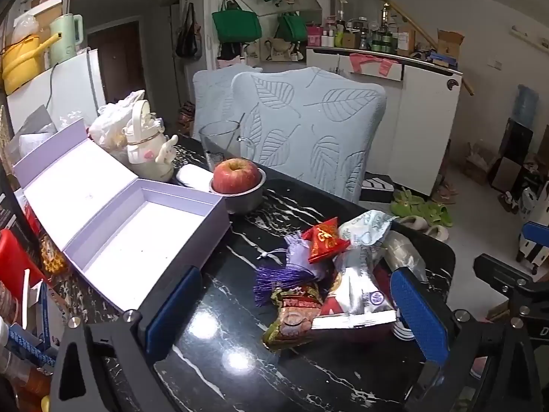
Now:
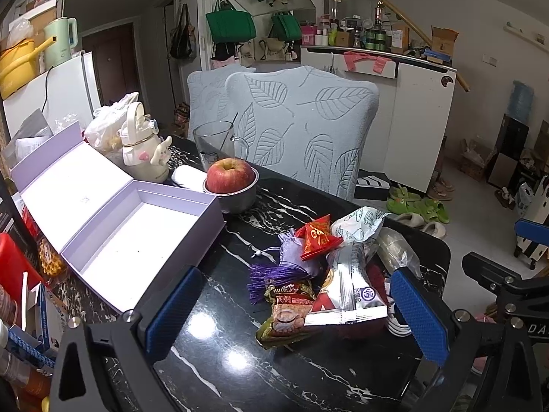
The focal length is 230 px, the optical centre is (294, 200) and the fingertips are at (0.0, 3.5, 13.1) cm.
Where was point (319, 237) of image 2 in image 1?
[327, 240]
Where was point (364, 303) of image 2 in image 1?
[372, 307]
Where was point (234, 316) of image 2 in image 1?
[238, 318]
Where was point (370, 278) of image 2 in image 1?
[378, 282]
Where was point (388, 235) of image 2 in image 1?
[395, 239]
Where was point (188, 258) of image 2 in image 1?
[194, 259]
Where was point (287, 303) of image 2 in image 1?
[294, 306]
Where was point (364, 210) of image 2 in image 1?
[372, 213]
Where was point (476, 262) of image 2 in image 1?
[487, 264]
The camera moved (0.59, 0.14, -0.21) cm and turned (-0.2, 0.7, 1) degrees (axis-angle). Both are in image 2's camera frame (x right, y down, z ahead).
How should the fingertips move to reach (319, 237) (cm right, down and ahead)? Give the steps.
Same point in image 1: (327, 240)
Lens distortion: small
Without the rotation = (327, 240) rotated by (0.2, -0.7, -1) degrees = (325, 239)
Disparity in x = 325 − 319 = 6 px, too small to triangulate
Depth ≈ 26.4 cm
Right of the camera = (x − centre x) × depth ÷ focal length = (319 − 294) × 26.4 ÷ 230 = 2.9 cm
Down from the camera = (y − centre y) × depth ÷ focal length = (237 − 200) × 26.4 ÷ 230 = 4.2 cm
From the fingertips = (right, down, depth) − fingertips = (2.9, 4.2, 26.4) − (0.0, 3.5, 13.1) = (2.9, 0.7, 13.3) cm
Is that point where the fingertips would close? no
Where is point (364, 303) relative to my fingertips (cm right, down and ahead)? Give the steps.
Same point in image 1: (372, 307)
Lens distortion: too large to triangulate
Depth ≈ 16.3 cm
Right of the camera ≈ 5.6 cm
Down from the camera ≈ 8.2 cm
From the fingertips = (right, down, depth) − fingertips = (5.6, 8.2, 16.3) − (0.0, 3.5, 13.1) = (5.6, 4.7, 3.2) cm
Is that point where the fingertips would close? no
